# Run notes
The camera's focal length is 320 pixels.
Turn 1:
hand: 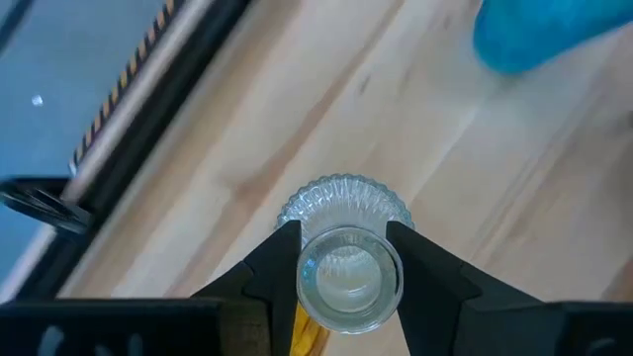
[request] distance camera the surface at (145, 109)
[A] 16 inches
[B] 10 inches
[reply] B
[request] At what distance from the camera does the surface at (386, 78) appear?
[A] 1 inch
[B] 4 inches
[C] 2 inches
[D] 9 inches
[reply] D
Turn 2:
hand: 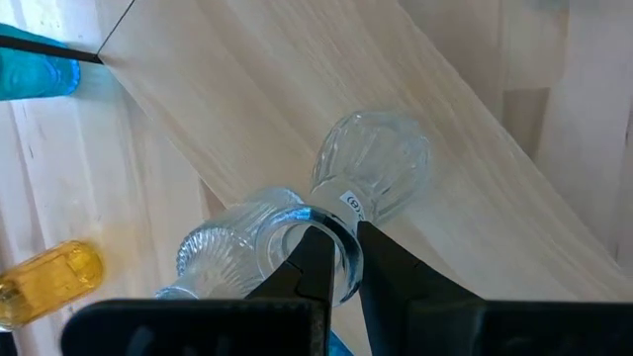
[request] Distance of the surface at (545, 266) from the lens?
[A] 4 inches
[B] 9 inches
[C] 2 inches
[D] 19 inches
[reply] B
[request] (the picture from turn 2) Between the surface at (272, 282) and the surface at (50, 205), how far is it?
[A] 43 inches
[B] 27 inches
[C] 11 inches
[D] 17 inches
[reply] D
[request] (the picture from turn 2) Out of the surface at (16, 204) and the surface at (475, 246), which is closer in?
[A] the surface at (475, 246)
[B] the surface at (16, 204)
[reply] A
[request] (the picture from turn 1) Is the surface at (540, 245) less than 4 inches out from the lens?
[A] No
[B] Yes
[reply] A
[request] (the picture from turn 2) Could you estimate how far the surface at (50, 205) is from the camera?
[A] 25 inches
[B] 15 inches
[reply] B
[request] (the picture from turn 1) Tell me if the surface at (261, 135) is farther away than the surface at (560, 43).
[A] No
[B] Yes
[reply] B
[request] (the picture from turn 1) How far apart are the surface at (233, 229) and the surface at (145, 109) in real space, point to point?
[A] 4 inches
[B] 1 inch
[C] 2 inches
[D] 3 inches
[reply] A
